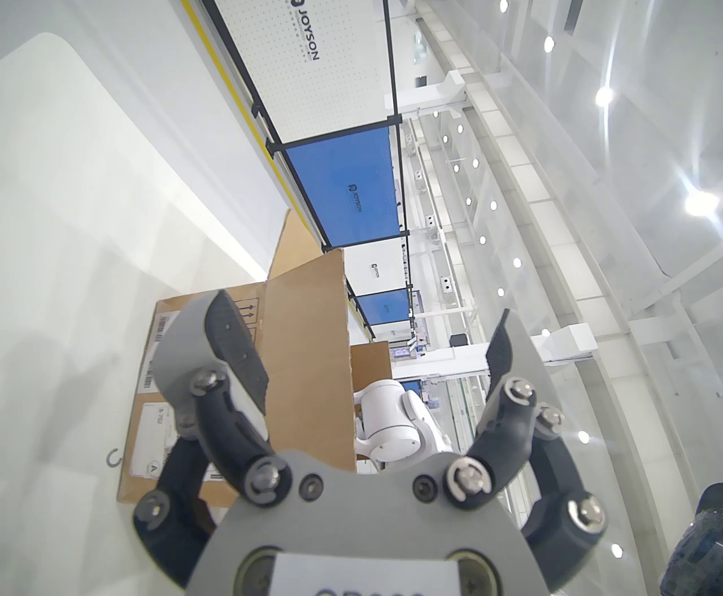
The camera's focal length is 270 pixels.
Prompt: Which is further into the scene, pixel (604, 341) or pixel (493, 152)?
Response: pixel (493, 152)

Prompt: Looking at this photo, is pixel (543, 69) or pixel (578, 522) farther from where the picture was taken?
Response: pixel (543, 69)

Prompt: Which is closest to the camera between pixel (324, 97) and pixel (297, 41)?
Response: pixel (297, 41)

